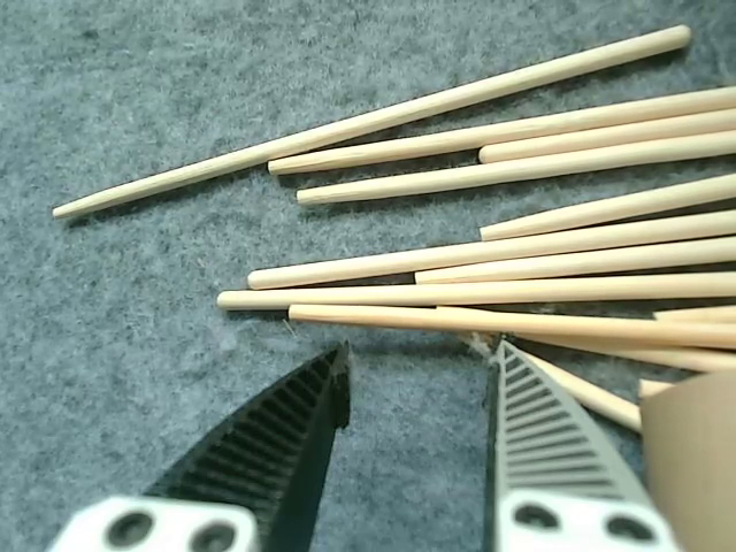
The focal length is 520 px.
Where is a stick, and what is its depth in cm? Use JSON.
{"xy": [671, 39], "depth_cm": 13.2}
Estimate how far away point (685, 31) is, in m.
0.13
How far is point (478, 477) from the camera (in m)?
0.13
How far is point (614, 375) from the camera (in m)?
0.13
